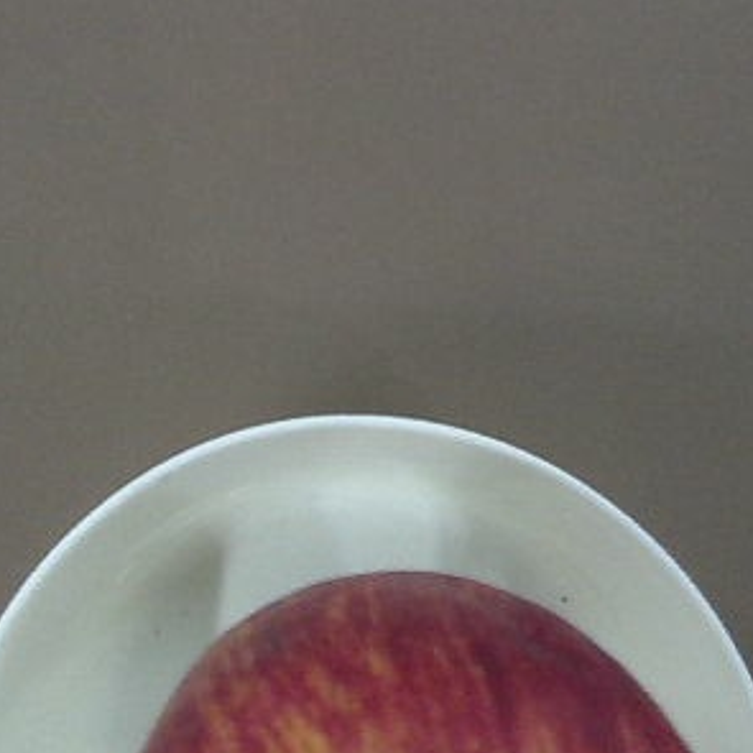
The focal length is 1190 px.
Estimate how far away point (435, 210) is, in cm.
22.6
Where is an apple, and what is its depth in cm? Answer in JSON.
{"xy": [389, 723], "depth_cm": 15.4}
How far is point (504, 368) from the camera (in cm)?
22.2
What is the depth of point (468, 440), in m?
0.19
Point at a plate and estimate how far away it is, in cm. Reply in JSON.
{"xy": [279, 506], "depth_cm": 19.9}
